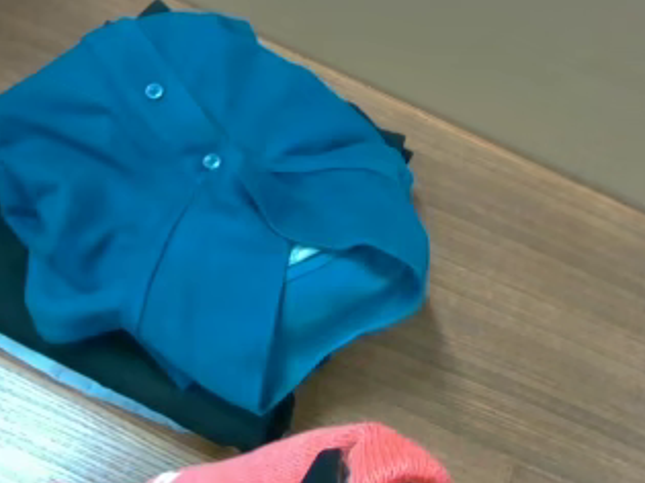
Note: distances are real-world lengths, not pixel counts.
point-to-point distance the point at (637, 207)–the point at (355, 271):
0.35m
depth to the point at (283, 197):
0.41m
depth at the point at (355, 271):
0.39m
